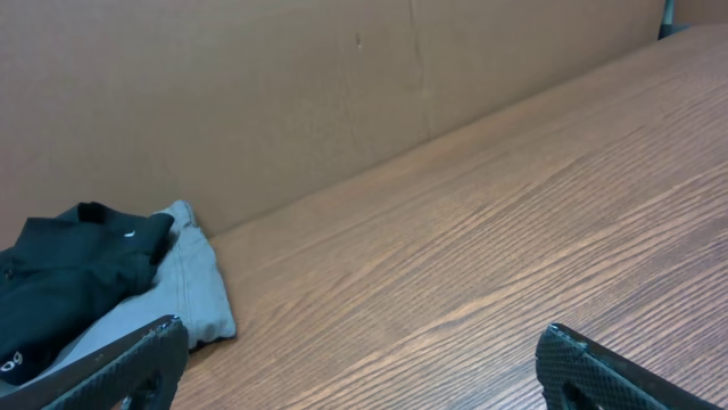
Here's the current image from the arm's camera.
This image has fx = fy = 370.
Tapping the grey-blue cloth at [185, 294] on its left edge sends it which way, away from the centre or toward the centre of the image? Toward the centre.
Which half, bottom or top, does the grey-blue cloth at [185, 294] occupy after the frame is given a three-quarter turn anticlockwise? Top.
